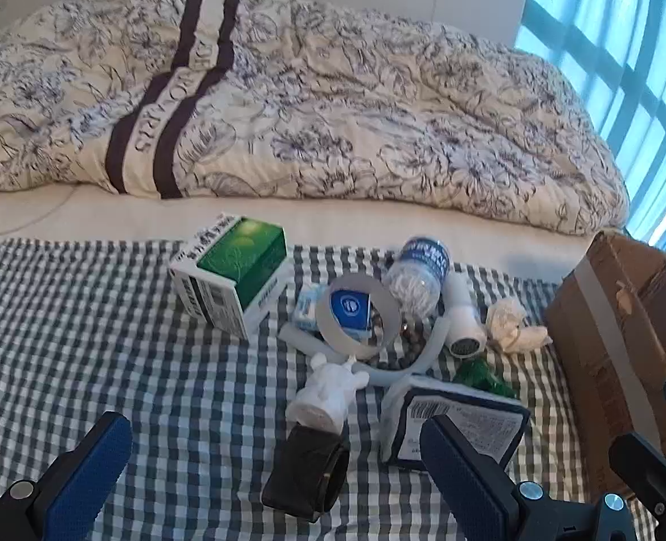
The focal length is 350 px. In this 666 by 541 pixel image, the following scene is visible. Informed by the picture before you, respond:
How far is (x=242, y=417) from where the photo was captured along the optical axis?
266 mm

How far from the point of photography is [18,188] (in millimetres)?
446

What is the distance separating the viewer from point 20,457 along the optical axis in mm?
187

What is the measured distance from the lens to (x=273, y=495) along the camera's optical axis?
20.9 cm

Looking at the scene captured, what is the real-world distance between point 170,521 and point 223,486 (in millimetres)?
53

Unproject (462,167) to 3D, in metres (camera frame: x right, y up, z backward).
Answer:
(0.196, 0.156, -0.487)

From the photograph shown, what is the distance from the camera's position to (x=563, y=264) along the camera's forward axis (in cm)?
49.4

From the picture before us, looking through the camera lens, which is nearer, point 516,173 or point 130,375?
point 130,375

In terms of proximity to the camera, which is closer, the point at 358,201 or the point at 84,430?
the point at 84,430

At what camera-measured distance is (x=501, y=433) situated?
0.780ft

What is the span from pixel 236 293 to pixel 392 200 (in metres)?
0.33

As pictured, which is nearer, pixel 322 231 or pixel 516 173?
pixel 322 231

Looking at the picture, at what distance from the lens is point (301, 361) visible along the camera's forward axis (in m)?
0.32

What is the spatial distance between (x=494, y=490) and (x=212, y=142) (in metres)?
0.51

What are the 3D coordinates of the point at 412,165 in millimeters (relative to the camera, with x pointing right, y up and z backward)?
(116, 151, -480)

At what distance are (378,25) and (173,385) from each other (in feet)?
2.66

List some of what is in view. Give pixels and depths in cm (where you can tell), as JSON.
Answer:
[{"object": "flowered quilt", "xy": [289, 96], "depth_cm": 60.5}, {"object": "black roll", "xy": [305, 473], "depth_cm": 21.6}, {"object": "clear bottle", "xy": [420, 273]}, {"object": "white tube", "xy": [462, 319], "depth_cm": 33.1}, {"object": "tape ring", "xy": [360, 316]}, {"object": "checked cloth", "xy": [118, 325], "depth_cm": 30.8}]

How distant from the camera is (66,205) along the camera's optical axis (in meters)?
0.44
